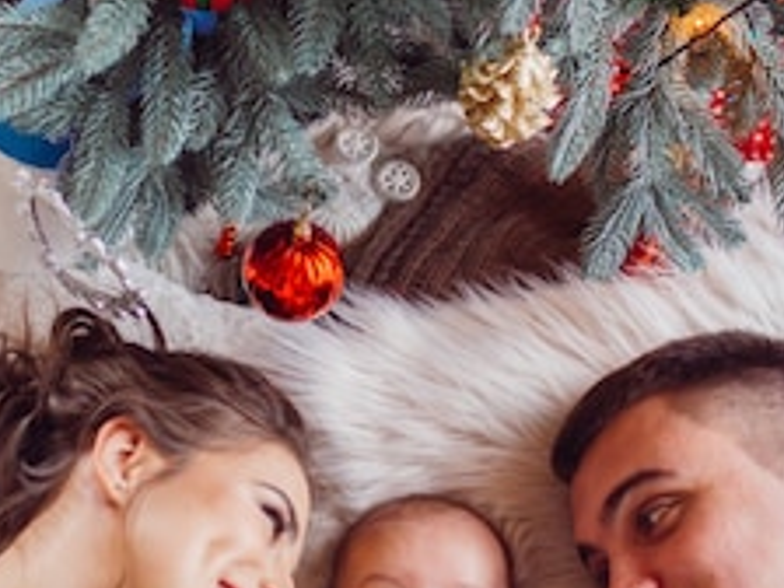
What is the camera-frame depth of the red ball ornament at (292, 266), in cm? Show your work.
Edge pixels: (240, 271), (345, 271)
Real size across the line of sight ≈ 9.1 cm
Apparent size = 345 - 240 = 105 px
Focal length ≈ 1980 px
Distance = focal length · real size / apparent size = 1980 · 9.1 / 105 = 171.6 cm
